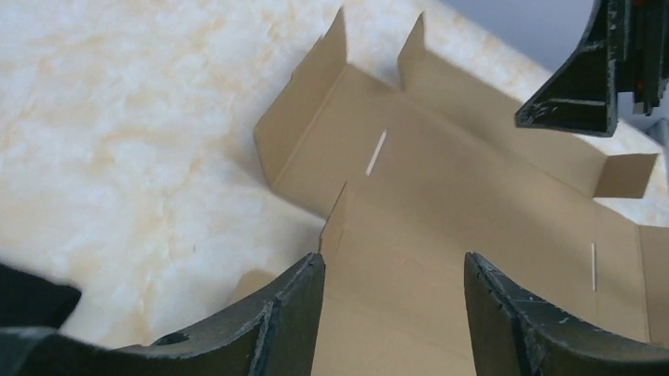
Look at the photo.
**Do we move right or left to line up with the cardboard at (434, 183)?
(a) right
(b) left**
a

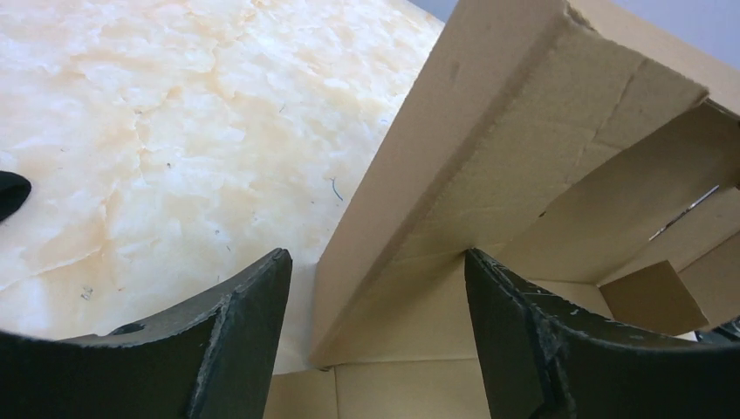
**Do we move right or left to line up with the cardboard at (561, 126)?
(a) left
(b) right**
b

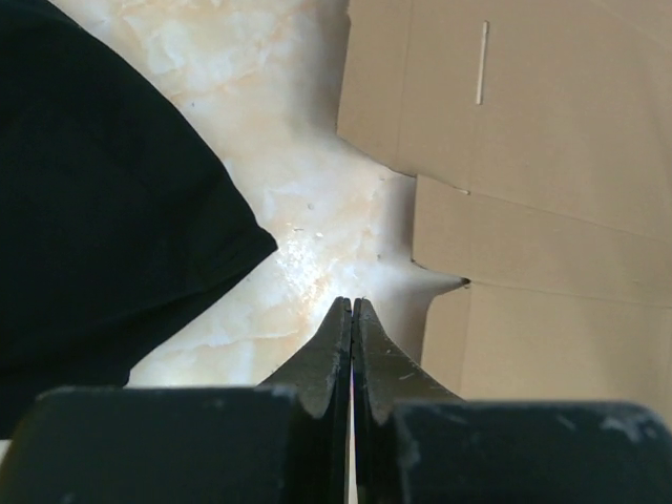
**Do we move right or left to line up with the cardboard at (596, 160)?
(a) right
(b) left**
a

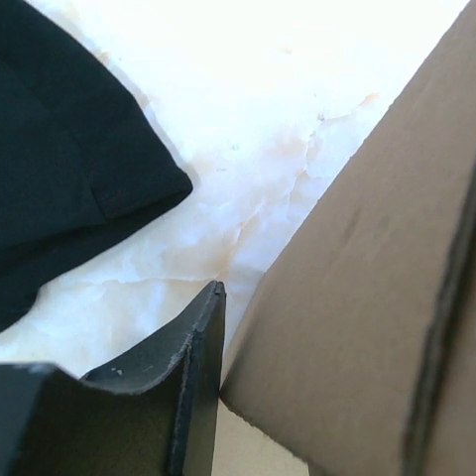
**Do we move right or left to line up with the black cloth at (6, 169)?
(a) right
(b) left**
b

